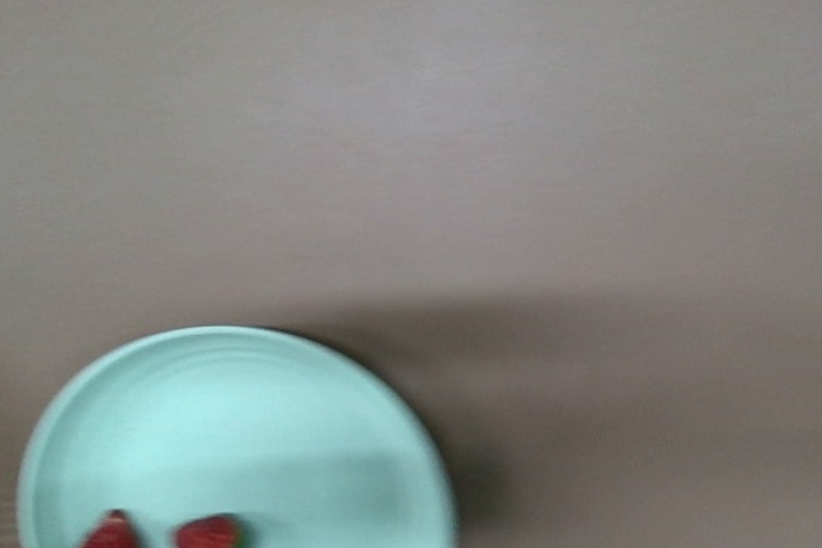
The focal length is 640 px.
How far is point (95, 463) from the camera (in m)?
0.30
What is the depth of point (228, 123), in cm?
27.4
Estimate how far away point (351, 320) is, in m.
0.29
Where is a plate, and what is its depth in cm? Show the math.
Location: (317, 424)
Edges: (18, 522), (455, 522)
Size in pixels = 455 − 18 = 437 px
Real size ≈ 20.1 cm
Distance from the camera = focal length × real size ÷ size in pixels = 640 × 20.1 ÷ 437 = 29.4 cm
